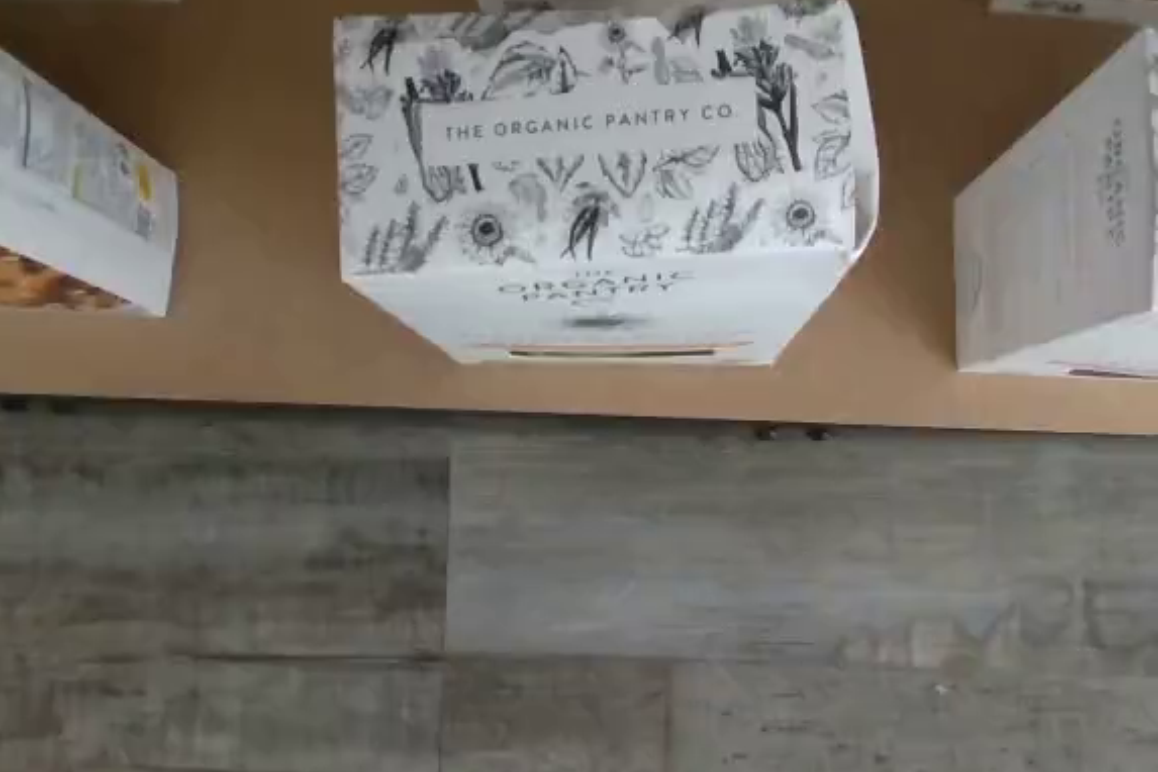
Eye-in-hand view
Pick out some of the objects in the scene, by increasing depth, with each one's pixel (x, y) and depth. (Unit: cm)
white cracker box: [690, 186]; 27.4 cm
white cracker box: [1055, 243]; 33.3 cm

